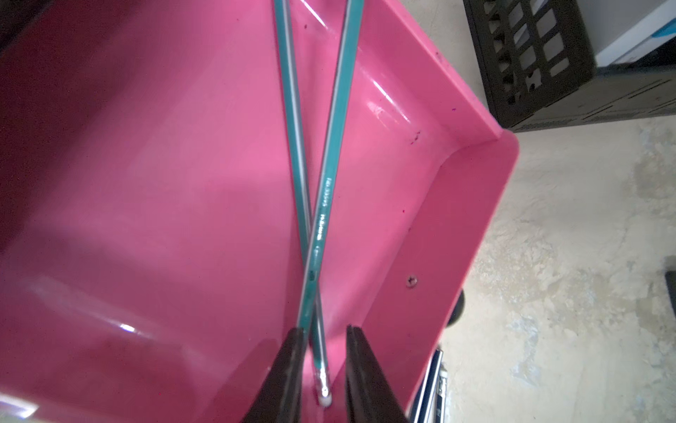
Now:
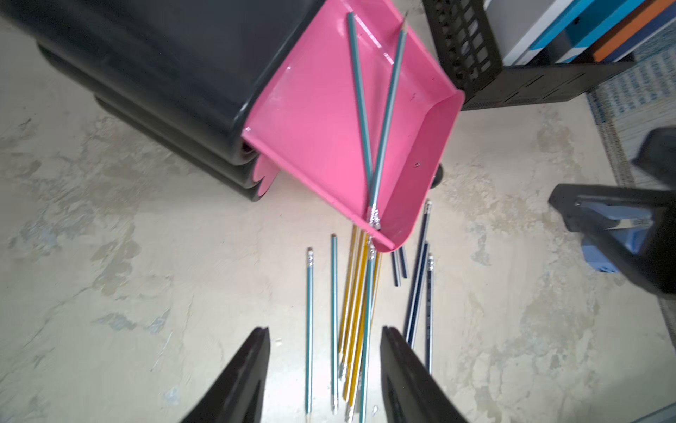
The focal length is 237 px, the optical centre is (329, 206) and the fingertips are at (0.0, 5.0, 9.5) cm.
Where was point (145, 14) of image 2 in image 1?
out of view
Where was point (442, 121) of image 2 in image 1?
[479, 182]
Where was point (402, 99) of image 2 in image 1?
[395, 143]
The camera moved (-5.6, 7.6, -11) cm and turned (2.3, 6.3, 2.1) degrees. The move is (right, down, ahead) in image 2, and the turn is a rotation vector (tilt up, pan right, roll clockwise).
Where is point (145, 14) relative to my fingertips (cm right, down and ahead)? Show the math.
In image 1: out of view, so can't triangulate
Depth by eye ≈ 13.1 cm
Right of the camera ≈ -10.2 cm
Down from the camera ≈ -9.9 cm
Offset = (right, down, depth) − fingertips = (-10.2, -9.9, 13.1) − (0.0, 5.0, 9.5) = (-10.2, -14.9, 3.6) cm
If I closed now, would that point be between the fingertips? no
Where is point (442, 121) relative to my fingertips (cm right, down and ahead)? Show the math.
In image 1: (479, 182)
Lens distortion: small
With the camera's turn undone = (479, 182) rotated by (-2.3, -6.3, -2.1) degrees = (444, 188)
Disparity in y = 188 − 121 = 67 px
Pixels from centre = 188 − 206 = -18 px
Depth = (focal length × move down − pixels from centre × move ahead) / disparity = (237 × 7.6 − (-18) × (-11)) / 67 = (1801.2 − 198) / 67 = 1603.2 / 67 = 23.9 cm
Right of the camera ≈ 11.5 cm
Down from the camera ≈ -8.0 cm
Offset = (right, down, depth) − fingertips = (11.5, -8.0, 23.9) − (0.0, 5.0, 9.5) = (11.5, -13.0, 14.4) cm
If I closed now, would that point be between the fingertips? no
